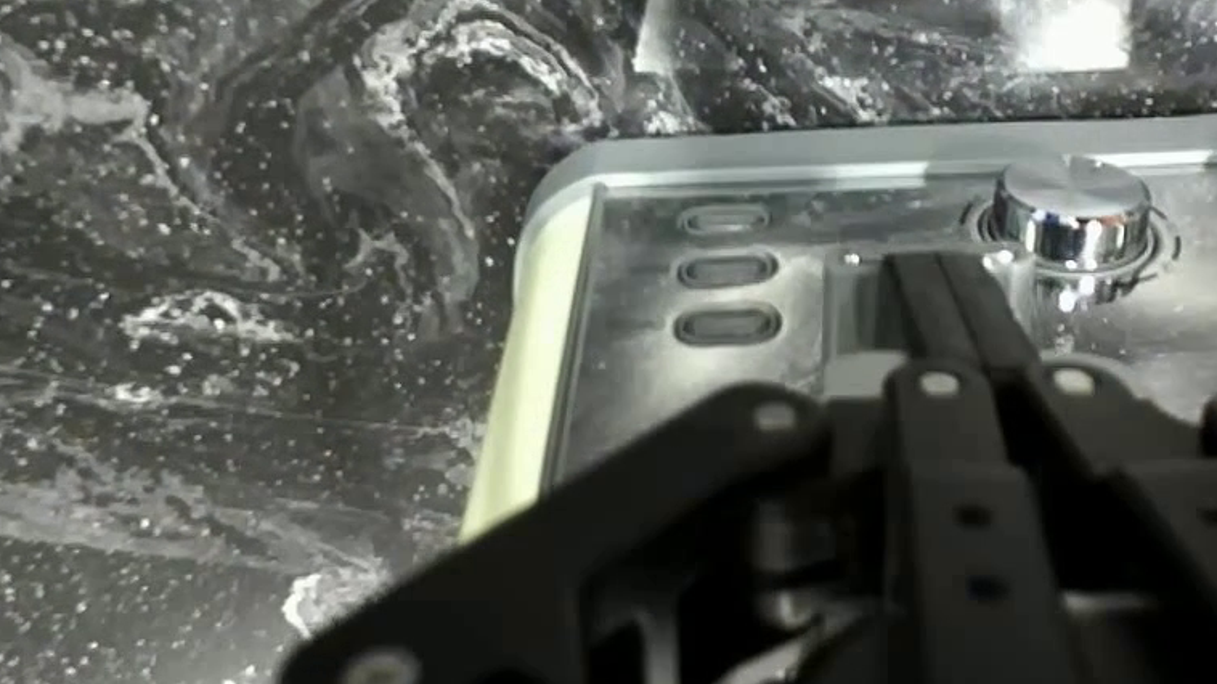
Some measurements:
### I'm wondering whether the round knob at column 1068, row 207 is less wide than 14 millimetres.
no

